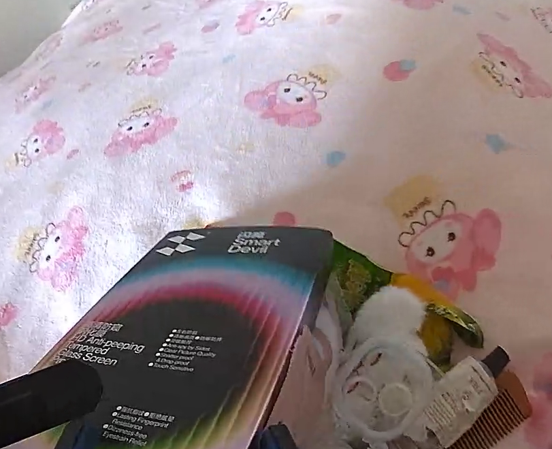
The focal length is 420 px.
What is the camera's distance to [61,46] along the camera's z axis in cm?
66.8

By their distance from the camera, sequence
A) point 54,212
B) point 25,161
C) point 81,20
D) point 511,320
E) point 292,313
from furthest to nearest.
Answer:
point 81,20, point 25,161, point 54,212, point 511,320, point 292,313

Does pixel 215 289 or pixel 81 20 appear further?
pixel 81 20

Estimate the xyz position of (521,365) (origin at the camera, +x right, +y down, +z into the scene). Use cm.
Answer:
(17.0, 7.9, 23.5)

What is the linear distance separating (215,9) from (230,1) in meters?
0.027

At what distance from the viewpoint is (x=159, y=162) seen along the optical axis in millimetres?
398

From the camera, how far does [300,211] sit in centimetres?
33.6

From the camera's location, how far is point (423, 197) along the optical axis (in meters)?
0.315

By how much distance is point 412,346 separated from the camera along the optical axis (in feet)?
0.719

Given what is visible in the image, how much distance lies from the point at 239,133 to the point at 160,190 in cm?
9.3

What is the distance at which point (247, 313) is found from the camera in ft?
0.519

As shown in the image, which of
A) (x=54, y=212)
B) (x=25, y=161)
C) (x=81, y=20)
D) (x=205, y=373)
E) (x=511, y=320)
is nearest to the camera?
(x=205, y=373)

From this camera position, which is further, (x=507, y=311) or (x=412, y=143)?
(x=412, y=143)

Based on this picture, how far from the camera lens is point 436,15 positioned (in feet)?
1.278

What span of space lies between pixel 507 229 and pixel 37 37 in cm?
205.6

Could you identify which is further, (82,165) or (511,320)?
(82,165)

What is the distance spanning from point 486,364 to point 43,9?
213.2 centimetres

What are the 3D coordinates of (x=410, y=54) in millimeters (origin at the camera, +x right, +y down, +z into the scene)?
(137, -170, 376)

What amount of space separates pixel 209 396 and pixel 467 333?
0.646 ft

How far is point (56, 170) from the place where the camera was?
434 millimetres

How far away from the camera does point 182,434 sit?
10.9 cm

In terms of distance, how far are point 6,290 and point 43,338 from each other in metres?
0.079

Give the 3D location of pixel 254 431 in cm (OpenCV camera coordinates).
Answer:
(-0.5, 5.8, 10.8)
